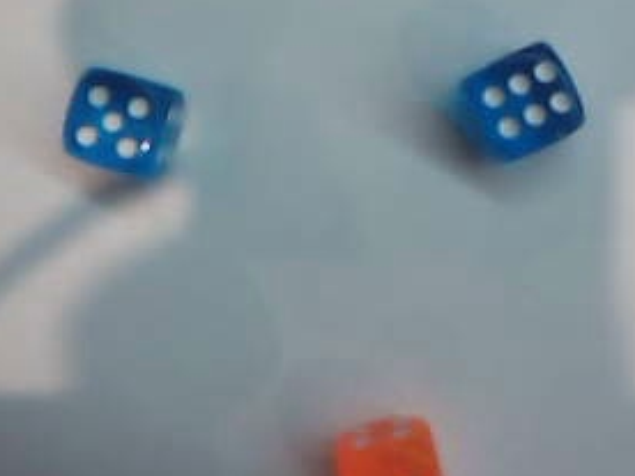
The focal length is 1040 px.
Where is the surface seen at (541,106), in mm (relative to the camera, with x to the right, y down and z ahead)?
(26, -15, 121)

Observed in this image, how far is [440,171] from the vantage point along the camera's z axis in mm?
133

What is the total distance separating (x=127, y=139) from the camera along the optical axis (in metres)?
0.12

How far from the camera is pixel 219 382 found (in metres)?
0.14

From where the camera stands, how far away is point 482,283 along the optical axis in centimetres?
13.4

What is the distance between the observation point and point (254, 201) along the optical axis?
0.440 ft

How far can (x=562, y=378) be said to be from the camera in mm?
134

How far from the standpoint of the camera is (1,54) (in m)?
0.13

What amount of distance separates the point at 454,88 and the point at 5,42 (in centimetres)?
5.8

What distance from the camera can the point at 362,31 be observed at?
5.18 inches

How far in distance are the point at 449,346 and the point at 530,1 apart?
0.148 feet

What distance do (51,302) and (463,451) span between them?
0.06 meters

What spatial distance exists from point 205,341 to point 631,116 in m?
0.06

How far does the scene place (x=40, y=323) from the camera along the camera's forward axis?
5.39 inches

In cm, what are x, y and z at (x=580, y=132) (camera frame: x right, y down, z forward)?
(3.3, -1.3, 13.1)

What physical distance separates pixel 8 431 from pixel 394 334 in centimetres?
5.1

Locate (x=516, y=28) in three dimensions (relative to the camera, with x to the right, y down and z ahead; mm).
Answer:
(25, -27, 131)
